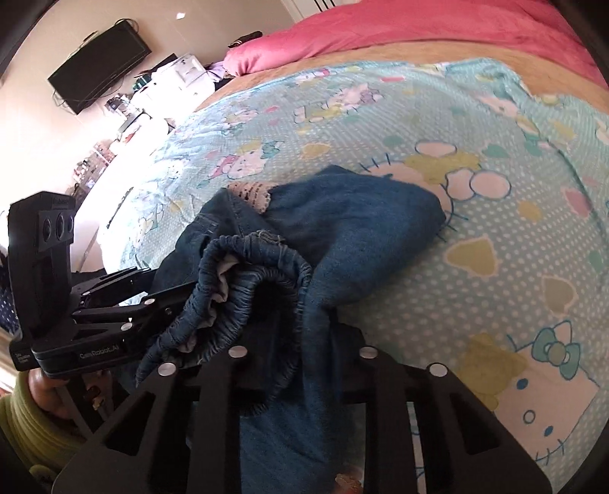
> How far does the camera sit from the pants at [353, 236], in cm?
Close to 11.4 cm.
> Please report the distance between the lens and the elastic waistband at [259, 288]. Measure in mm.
Maybe 119 mm.
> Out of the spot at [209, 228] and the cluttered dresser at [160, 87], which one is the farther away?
The cluttered dresser at [160, 87].
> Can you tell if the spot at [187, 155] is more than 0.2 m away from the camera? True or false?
True.
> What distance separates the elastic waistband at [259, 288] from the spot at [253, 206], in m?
Around 0.074 m, point to point.
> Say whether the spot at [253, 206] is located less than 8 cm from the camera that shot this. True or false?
False.
